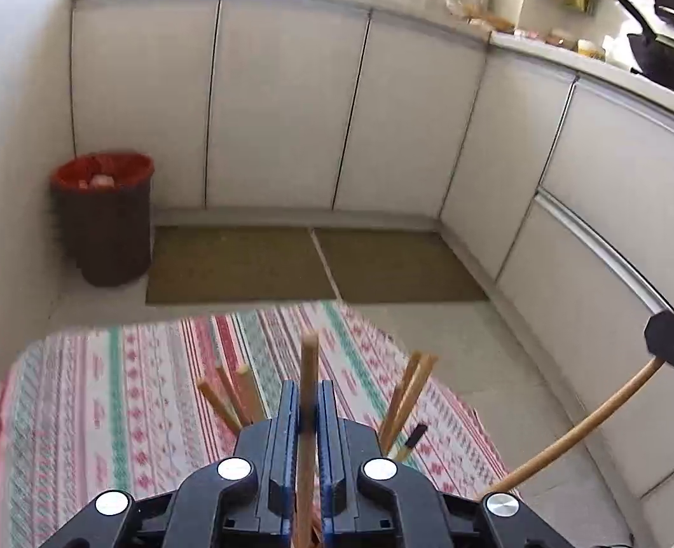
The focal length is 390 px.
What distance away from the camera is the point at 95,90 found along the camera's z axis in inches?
32.19

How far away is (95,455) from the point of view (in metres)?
0.323

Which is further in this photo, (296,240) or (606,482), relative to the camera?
(296,240)

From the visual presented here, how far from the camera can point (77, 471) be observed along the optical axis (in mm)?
301

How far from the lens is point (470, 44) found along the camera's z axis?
3.301 feet

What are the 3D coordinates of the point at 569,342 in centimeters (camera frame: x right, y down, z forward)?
(56.2, 15.4, 81.5)

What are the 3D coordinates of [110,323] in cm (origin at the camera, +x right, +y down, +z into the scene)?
(-52.8, 11.0, 80.5)

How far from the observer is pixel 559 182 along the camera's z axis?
84.0cm

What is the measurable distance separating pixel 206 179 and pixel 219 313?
1.392 ft

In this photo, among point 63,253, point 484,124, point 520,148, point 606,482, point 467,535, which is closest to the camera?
point 467,535

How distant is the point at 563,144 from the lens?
31.86 inches

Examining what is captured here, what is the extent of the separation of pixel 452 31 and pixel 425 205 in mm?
607

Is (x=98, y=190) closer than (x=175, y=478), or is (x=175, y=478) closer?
(x=175, y=478)

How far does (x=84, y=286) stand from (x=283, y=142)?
2.240 ft

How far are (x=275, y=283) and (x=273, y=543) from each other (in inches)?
39.17

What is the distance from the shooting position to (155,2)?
733 millimetres

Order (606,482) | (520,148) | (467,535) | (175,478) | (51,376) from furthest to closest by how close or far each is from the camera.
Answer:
(520,148), (606,482), (51,376), (175,478), (467,535)

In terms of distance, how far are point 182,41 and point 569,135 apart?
38.68 inches

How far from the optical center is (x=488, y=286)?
1.173 metres

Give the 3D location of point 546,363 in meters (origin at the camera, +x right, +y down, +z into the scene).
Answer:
(0.557, 0.227, 0.911)

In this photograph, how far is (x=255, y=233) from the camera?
4.027ft

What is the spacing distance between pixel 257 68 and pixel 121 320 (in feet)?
2.389
